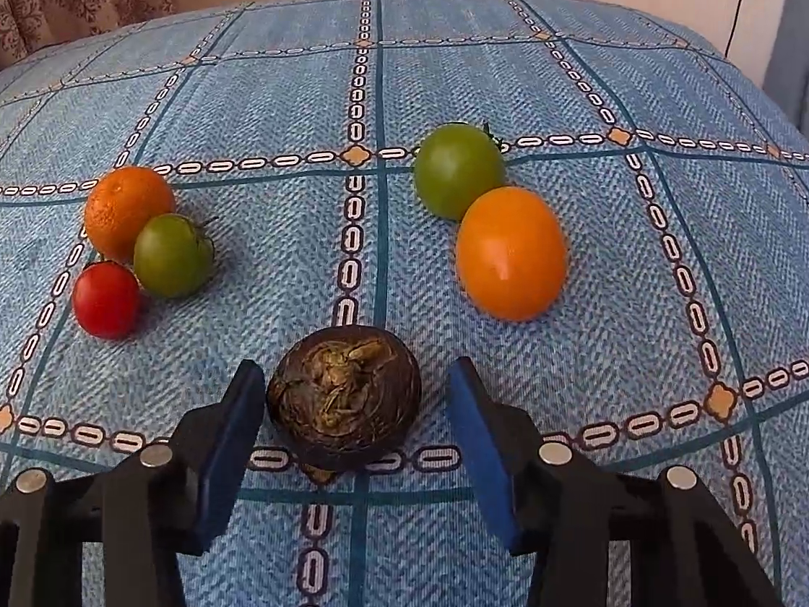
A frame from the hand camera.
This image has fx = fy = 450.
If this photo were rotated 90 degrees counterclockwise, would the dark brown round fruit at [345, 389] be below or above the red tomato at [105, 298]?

above

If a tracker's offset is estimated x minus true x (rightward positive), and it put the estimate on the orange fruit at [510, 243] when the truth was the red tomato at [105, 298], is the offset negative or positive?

positive

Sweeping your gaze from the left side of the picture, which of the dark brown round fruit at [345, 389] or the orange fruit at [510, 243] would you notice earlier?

the dark brown round fruit

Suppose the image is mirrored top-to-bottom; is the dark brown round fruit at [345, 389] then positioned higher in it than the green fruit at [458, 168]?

yes

